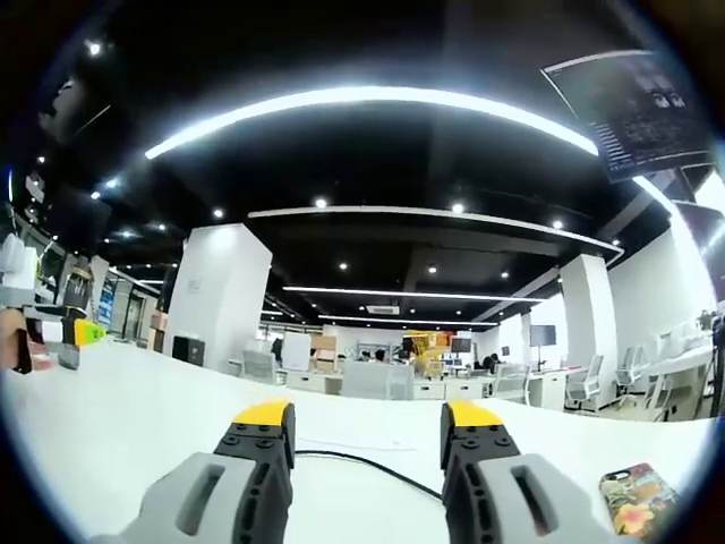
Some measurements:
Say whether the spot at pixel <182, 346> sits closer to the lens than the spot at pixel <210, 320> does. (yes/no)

yes

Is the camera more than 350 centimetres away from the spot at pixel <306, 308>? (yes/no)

yes

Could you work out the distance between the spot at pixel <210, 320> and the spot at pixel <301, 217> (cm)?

203 centimetres

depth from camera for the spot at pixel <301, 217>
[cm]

349 centimetres

